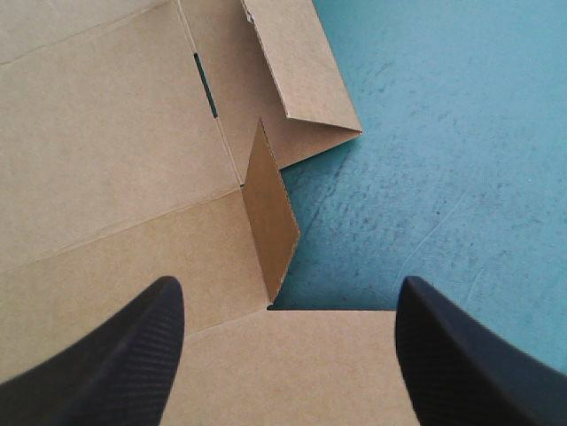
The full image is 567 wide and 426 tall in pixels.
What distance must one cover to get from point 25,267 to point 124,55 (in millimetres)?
191

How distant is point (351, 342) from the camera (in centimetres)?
31.2

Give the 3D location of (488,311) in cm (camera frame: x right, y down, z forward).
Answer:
(14.2, 8.2, 30.5)

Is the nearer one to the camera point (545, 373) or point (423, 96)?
point (545, 373)

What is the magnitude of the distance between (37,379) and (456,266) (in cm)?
29.2

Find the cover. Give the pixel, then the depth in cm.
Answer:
[312, 75], 28.1 cm

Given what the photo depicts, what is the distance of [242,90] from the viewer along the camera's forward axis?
354 mm

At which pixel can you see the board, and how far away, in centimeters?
(105, 132), 36.5 centimeters

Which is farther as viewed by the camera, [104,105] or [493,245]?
[104,105]

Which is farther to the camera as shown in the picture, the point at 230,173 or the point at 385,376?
the point at 230,173

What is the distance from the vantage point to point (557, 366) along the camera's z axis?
0.29m

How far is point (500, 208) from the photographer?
316 mm

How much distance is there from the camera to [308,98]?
0.863 ft

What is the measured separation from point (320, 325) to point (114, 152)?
0.21m

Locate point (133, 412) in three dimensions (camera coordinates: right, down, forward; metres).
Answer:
(-0.029, 0.043, 0.087)

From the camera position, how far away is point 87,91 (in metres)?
0.37

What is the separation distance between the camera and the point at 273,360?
316mm

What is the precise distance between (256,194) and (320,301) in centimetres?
9.3

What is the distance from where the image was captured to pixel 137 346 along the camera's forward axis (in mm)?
90
